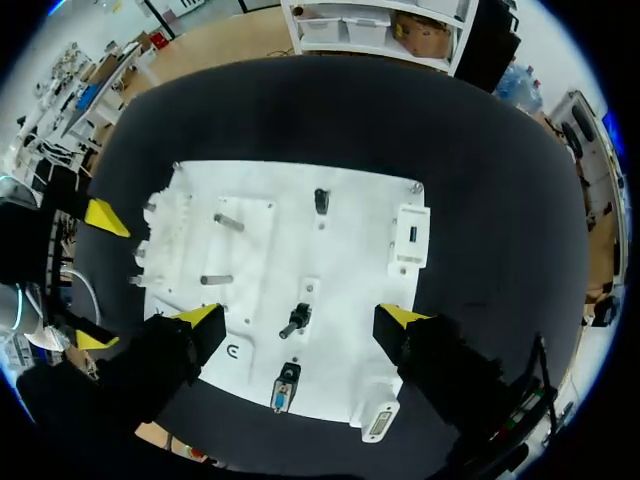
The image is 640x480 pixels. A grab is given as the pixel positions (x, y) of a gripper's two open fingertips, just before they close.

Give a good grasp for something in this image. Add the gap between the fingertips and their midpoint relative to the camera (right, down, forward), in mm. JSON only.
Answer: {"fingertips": [[268, 376], [312, 385]], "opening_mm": 39, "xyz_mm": [-16, 126, 150]}

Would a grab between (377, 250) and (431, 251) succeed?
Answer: Yes

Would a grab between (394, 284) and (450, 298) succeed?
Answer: No

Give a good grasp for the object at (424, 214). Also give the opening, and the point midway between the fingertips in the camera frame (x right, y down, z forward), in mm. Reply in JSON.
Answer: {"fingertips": [[377, 236], [432, 243]], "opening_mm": 51, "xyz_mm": [82, 4, 166]}

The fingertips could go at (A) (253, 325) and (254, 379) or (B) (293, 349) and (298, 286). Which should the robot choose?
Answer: B

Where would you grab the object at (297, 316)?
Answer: [[280, 311], [319, 324]]

